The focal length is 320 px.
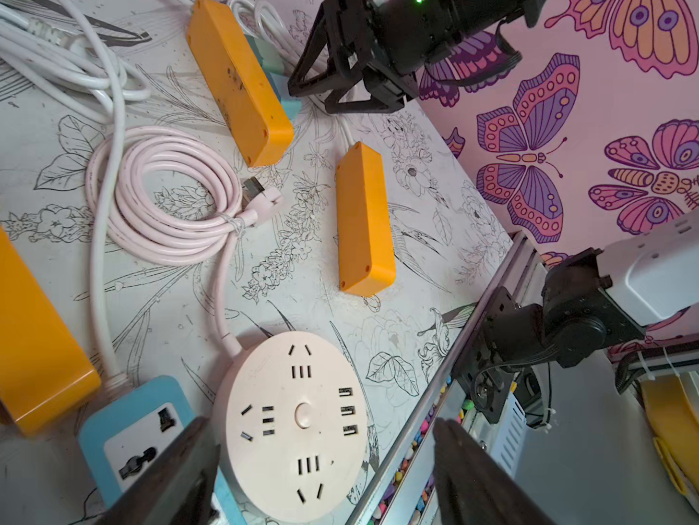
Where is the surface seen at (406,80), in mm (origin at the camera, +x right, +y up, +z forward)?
(49, 151, 286)

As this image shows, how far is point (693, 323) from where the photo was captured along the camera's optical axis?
0.570 m

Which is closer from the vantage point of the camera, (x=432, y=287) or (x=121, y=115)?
(x=121, y=115)

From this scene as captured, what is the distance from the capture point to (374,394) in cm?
29.7

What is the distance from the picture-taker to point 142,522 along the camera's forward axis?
65 mm

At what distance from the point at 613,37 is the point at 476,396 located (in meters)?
0.509

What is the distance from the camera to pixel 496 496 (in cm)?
6.5

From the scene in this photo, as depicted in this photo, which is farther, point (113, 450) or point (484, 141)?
point (484, 141)

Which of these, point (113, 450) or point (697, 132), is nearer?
point (113, 450)

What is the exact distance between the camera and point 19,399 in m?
0.127

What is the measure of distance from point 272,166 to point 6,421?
261 mm

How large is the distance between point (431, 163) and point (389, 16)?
31.1 cm

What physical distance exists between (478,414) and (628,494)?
314mm

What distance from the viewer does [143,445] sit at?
0.163 metres

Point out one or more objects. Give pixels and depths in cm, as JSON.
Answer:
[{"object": "round socket", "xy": [295, 424], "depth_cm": 21.7}]

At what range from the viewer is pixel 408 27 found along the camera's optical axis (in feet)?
0.832

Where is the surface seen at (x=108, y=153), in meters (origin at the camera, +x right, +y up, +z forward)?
(-0.185, 0.078, 0.232)

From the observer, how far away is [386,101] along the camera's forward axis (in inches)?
11.57
